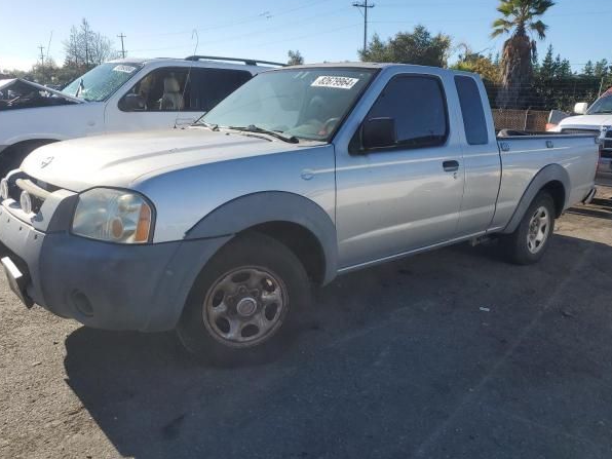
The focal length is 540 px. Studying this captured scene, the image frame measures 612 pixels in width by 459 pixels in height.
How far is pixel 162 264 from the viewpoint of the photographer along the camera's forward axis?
2.67m

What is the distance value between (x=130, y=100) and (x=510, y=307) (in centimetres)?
532

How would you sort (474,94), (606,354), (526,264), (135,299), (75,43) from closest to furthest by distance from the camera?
(135,299)
(606,354)
(474,94)
(526,264)
(75,43)

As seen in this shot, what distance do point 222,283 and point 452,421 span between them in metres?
1.44

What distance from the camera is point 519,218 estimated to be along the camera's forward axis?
5228mm

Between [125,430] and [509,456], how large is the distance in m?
1.86

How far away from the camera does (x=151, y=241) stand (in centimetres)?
264

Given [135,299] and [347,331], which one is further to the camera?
[347,331]

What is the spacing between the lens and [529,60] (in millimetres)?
22179

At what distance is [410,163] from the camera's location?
391 cm

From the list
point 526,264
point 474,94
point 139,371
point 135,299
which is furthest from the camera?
point 526,264

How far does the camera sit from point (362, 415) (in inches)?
111

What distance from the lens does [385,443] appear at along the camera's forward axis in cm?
263

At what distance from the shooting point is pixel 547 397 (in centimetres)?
310

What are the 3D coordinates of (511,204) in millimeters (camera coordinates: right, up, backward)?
(1932, 231, -5066)

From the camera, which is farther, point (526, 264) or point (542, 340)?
point (526, 264)

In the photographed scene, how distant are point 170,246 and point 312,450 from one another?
1.20 metres

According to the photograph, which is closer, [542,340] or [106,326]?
[106,326]

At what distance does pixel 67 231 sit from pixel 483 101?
142 inches

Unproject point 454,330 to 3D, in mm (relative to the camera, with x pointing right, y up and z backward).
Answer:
(1086, -737, -3946)

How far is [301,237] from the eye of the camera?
11.3 ft

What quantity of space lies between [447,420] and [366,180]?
5.17ft

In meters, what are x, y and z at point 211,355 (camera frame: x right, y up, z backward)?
(-0.55, -0.73, -3.11)
